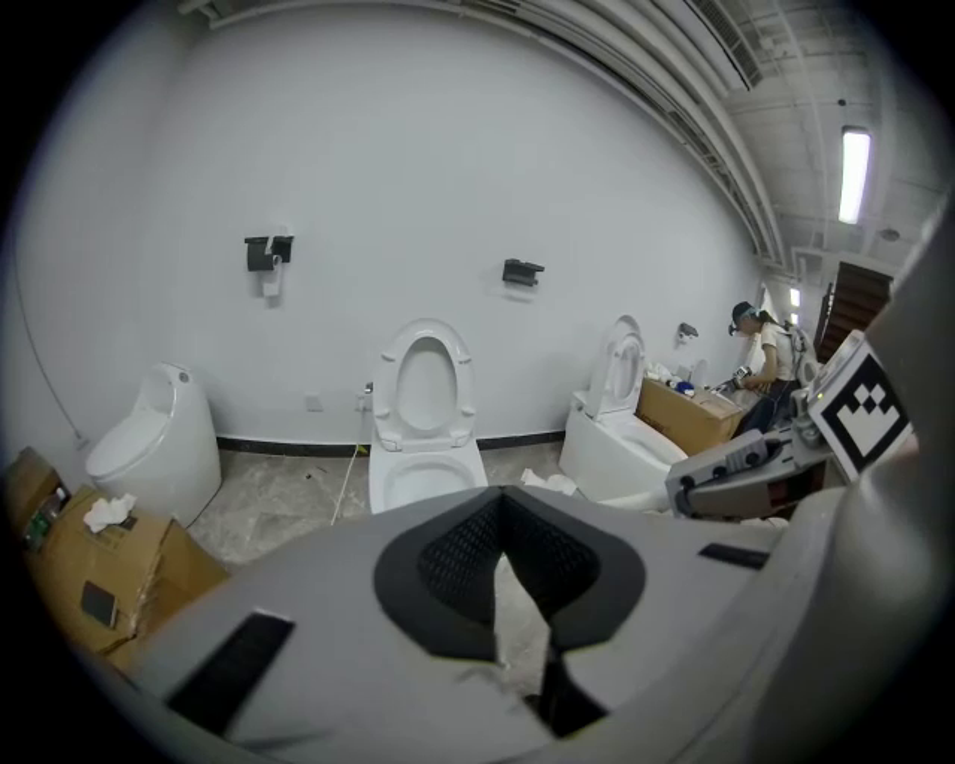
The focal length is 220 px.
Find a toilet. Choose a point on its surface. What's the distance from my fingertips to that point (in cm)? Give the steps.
Where the fingertips would meet: at (506, 479), depth ≈ 11.0 cm
Toilet: at (424, 466), depth ≈ 75.3 cm
Ahead = object depth − fingertip depth = 75.3 − 11.0 = 64.3 cm
Right of the fingertips ≈ -24.7 cm
Down from the fingertips ≈ 26.8 cm
Distance = √(ahead² + right² + down²) = √(64.3² + (-24.7)² + 26.8²) = 73.9 cm
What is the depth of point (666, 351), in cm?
163.7
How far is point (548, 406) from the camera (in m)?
1.40
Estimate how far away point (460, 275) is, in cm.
93.0
